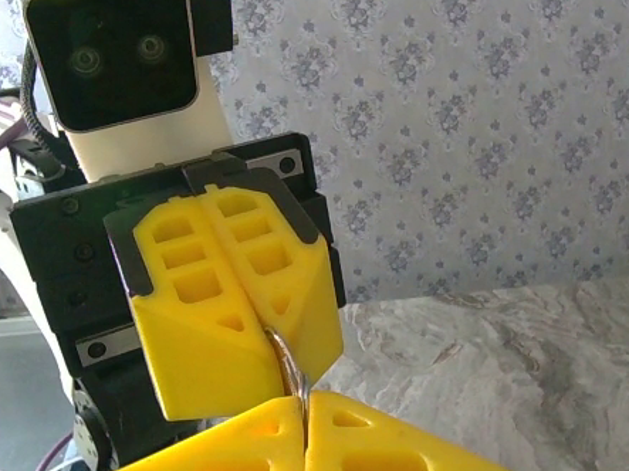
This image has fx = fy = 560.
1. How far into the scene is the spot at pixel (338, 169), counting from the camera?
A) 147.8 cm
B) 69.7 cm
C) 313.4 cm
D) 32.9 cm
B
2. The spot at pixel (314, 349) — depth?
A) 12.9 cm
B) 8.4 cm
A
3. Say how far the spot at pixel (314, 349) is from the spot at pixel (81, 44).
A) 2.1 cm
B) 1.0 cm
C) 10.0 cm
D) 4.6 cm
C
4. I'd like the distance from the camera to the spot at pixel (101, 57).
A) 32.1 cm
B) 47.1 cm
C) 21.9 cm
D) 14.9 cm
D
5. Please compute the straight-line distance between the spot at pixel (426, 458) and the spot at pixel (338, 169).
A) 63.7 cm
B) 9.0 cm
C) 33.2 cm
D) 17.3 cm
A
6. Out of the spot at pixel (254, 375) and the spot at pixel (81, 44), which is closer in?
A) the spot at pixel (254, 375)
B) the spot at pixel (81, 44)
A
